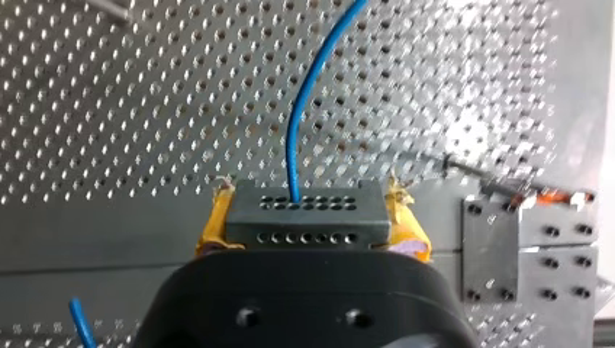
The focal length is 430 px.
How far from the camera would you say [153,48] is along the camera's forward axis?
1.225 ft

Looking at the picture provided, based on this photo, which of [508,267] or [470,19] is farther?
[508,267]

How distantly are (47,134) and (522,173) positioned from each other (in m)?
0.42

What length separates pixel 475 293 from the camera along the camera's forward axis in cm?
39.9

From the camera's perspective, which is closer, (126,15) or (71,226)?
(126,15)

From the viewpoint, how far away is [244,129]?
38.4 cm

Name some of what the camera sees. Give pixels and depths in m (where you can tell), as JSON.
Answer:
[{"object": "connector", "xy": [300, 210]}, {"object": "metal plate", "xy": [567, 276], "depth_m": 0.403}, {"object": "blue cable", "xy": [300, 109]}]

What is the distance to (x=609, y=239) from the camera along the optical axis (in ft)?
1.41

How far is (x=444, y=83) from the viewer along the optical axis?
37.6 centimetres

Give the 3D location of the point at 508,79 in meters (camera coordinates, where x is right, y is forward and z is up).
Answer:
(0.174, 0.375, 0.086)

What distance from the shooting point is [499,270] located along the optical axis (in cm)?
39.8

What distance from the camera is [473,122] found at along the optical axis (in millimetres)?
381

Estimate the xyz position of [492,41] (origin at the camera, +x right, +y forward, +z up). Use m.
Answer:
(0.158, 0.370, 0.117)

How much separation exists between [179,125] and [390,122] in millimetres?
187

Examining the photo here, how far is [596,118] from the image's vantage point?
0.38 metres

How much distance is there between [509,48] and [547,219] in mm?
156

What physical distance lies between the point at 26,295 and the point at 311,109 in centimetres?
32.1
